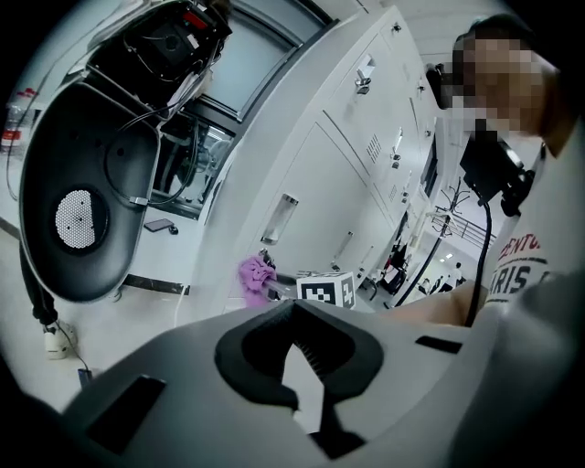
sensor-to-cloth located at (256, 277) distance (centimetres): 25.3
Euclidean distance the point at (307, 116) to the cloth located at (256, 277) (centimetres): 31.3
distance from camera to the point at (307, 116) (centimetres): 20.3
